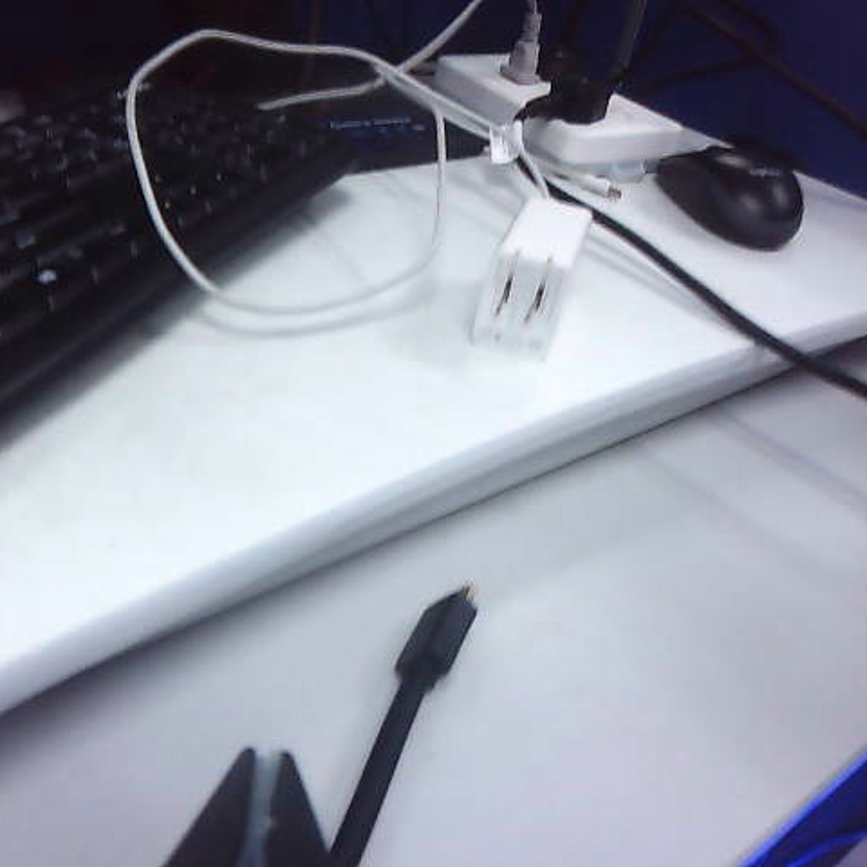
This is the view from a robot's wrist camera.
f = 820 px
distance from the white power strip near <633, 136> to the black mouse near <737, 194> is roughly 9.6 centimeters
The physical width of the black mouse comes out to 4.7 centimeters.
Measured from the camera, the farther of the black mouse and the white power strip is the white power strip.
